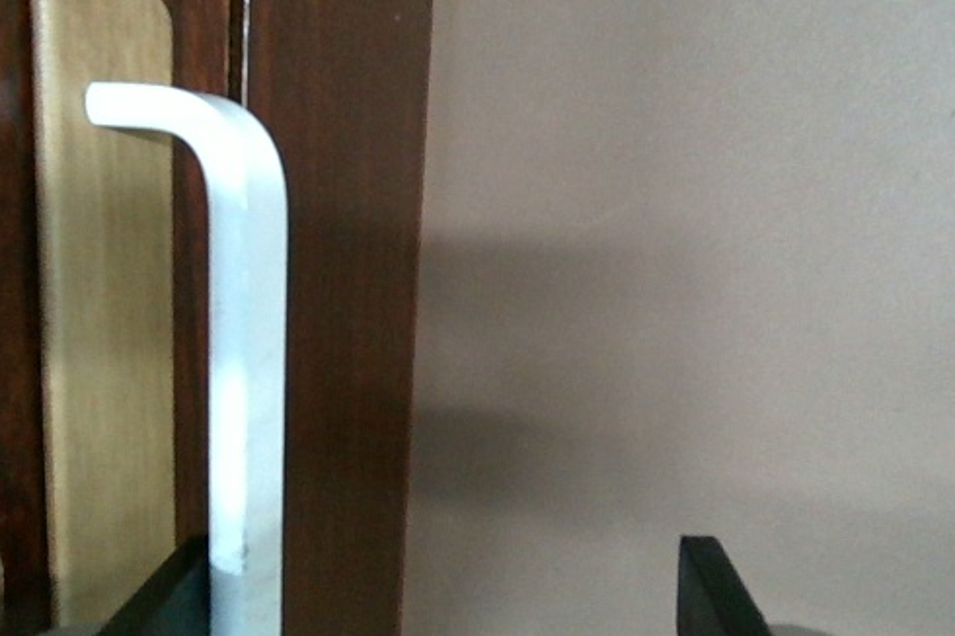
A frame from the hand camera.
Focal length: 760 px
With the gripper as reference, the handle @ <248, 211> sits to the left.
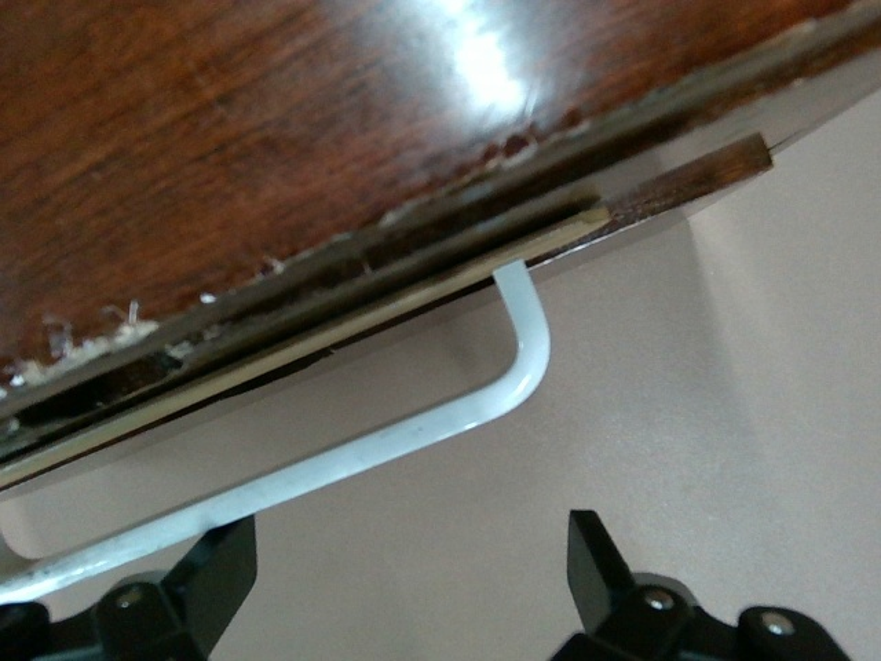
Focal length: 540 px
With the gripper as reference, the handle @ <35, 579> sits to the left.
